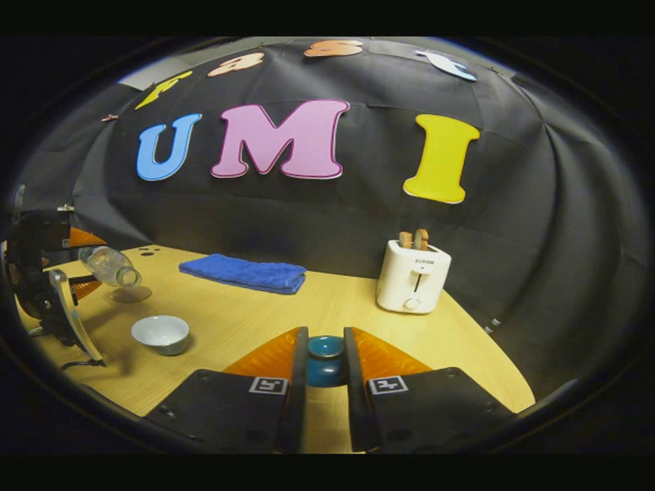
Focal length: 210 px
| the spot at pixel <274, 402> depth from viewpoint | 48 millimetres. |
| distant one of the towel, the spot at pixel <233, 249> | The spot at pixel <233, 249>. |
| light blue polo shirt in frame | No. |
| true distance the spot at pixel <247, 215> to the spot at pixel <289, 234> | 142 millimetres. |
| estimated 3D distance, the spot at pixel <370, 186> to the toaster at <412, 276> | 271 millimetres. |
